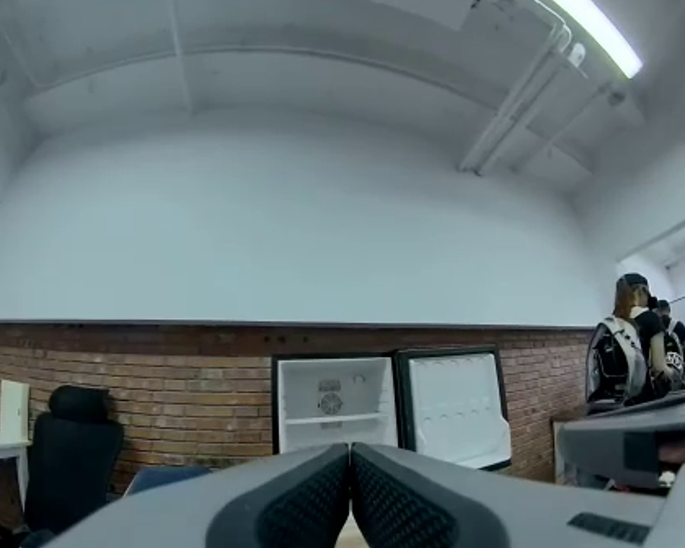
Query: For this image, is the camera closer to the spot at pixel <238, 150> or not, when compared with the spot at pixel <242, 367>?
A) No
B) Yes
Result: A) No
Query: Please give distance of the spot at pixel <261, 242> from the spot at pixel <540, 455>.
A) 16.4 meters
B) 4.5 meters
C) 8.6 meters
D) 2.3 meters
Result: D) 2.3 meters
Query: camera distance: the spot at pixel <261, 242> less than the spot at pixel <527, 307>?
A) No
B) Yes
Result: B) Yes
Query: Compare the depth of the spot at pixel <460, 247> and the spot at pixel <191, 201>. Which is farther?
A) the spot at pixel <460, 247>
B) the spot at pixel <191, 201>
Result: A) the spot at pixel <460, 247>
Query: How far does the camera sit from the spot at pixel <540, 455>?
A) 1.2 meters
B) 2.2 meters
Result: A) 1.2 meters
